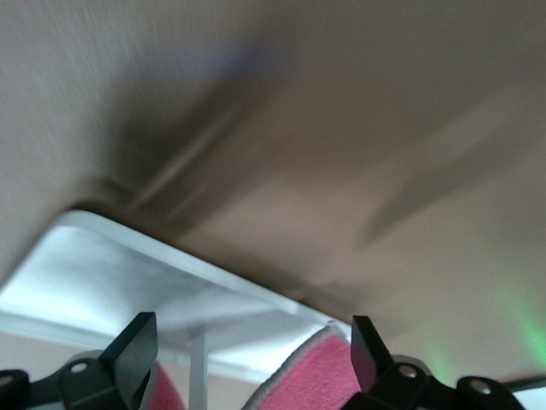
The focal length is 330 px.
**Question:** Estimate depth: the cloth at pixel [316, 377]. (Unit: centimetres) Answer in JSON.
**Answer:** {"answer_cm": 16.9}

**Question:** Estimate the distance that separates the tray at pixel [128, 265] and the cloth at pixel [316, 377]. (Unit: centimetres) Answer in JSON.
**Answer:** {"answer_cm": 11.0}

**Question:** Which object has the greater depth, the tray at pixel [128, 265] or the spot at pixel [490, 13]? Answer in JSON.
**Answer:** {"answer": "tray at pixel [128, 265]"}

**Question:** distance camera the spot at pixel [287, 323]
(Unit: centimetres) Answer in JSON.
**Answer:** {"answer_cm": 22.2}

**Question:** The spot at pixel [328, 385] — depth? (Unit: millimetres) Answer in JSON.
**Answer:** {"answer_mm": 170}

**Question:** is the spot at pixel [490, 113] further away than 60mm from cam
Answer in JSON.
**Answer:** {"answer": true}

